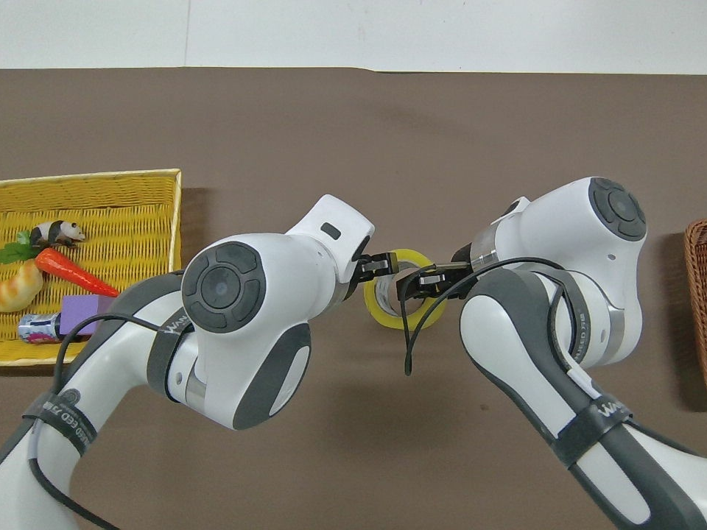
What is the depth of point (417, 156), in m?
0.909
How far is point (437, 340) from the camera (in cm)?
86.3
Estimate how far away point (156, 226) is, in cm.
87.4
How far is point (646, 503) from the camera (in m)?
0.343
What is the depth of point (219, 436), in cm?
83.6
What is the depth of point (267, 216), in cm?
89.2
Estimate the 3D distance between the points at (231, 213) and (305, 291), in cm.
51.4
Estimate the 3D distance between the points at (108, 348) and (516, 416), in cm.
63.7
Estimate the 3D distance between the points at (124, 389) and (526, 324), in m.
0.360
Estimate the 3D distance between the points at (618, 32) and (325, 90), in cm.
56.2
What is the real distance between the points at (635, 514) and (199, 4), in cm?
103.9
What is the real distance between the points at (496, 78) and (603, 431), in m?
0.737
